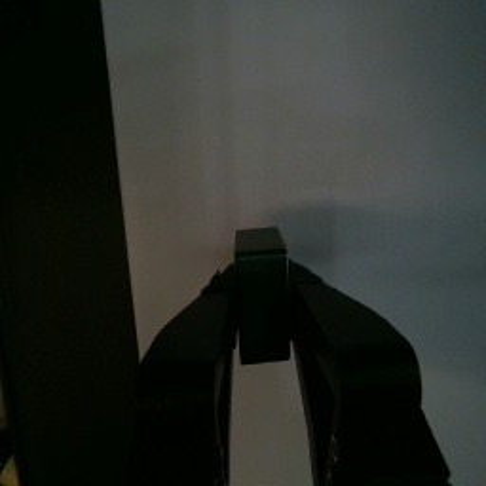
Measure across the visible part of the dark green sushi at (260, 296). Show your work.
True span ~ 1.9 cm
Edge pixels: (234, 296), (287, 296)
Apparent span = 287 - 234 = 53 px
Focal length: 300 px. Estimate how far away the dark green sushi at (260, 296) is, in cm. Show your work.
Distance = focal length * true span / apparent span = 300 * 1.9 / 53 = 10.8 cm
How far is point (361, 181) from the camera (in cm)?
15.6
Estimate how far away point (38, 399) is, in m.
0.203
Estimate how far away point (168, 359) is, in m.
0.076
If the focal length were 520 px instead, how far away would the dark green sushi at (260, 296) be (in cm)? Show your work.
Distance = focal length * true span / apparent span = 520 * 1.9 / 53 = 18.6 cm
